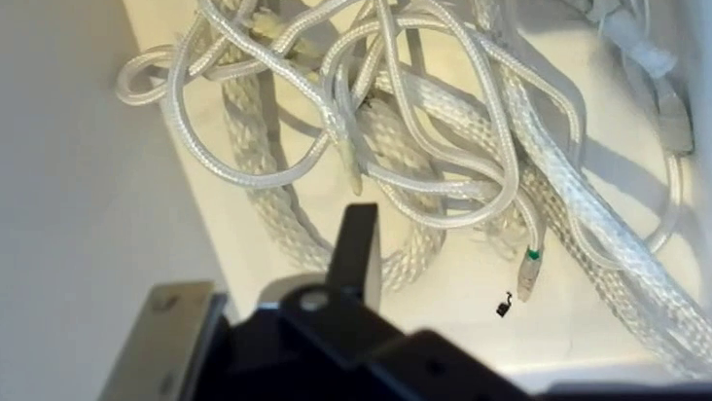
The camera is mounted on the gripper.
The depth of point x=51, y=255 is 329 mm.
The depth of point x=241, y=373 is 111 mm.
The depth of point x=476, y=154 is 344 mm.
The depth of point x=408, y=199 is 358 mm.
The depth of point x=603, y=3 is 292 mm.
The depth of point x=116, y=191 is 370 mm.
